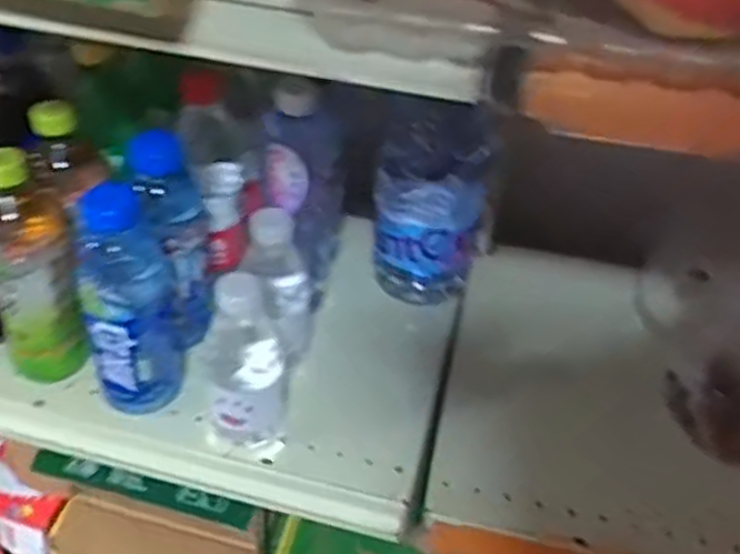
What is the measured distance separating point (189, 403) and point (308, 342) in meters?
0.12

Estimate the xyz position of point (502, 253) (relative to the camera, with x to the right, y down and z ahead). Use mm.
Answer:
(133, -23, 847)

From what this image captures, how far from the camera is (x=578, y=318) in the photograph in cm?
82.2

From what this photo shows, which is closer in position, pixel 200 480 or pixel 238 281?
pixel 238 281

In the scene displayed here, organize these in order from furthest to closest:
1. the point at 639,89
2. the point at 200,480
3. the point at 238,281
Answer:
1. the point at 200,480
2. the point at 238,281
3. the point at 639,89

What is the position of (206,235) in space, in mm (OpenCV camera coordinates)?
(-141, -35, 711)

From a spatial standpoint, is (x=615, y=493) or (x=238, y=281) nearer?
(x=238, y=281)

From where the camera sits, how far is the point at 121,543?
76.8 centimetres

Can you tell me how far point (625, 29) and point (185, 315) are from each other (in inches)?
18.08

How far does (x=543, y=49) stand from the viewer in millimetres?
370

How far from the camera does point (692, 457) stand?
27.52 inches

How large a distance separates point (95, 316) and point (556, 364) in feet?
1.32

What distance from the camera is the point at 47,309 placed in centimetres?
66.6

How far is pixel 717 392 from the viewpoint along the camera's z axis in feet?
2.18

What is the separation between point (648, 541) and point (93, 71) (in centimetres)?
60.2

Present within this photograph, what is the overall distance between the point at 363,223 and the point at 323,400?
0.24 meters

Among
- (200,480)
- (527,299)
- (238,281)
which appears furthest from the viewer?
(527,299)

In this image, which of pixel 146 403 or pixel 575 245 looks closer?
pixel 146 403

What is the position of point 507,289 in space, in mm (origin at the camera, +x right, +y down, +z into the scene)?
(136, 12, 836)

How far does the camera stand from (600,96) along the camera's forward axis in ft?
1.30

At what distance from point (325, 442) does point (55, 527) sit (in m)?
0.29

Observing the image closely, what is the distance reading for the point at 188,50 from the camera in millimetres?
417

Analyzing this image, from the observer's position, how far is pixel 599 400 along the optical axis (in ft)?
2.44
